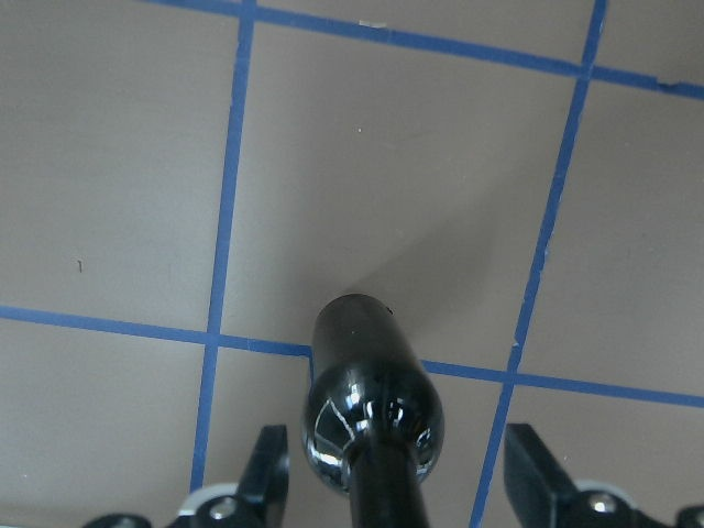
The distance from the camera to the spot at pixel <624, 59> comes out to 36.8 centimeters.
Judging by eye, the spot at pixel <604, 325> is 41.1 centimeters from the camera.
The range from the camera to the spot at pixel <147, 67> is 35.5 centimeters.
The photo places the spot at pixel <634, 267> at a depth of 40.2 centimeters.
